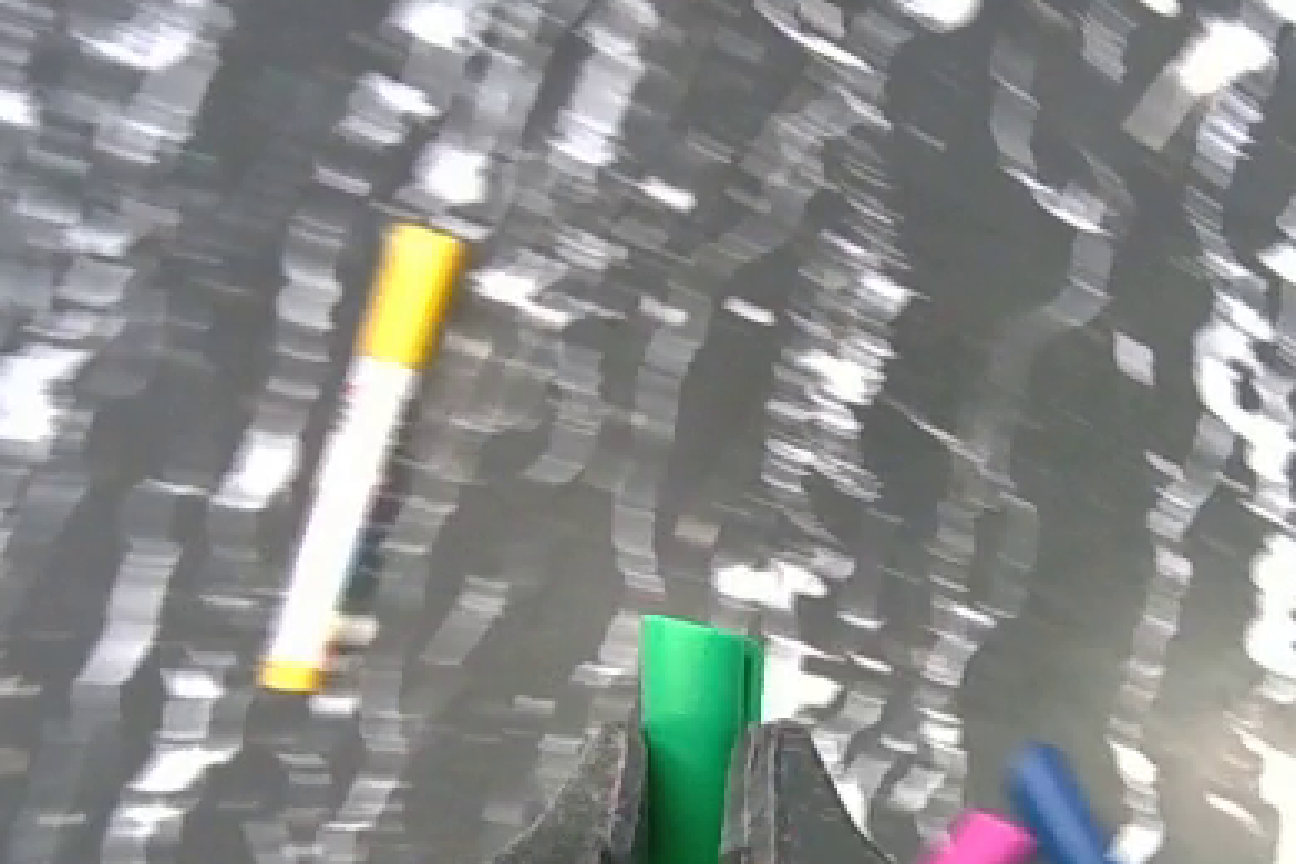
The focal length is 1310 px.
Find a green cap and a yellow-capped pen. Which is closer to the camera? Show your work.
Green cap: at (699, 672), depth ≈ 14.2 cm
Yellow-capped pen: at (420, 264), depth ≈ 39.1 cm
Compare the depths: 14.2 < 39.1
Closer to the camera: green cap
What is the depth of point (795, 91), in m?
0.361
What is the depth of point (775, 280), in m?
0.349
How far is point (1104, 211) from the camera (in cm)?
31.5
